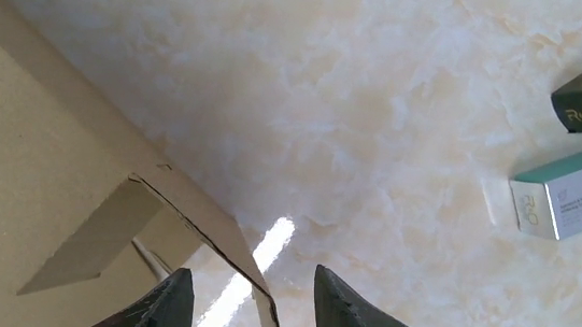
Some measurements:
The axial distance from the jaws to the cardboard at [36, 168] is 0.021 metres.
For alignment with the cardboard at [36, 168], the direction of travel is left.
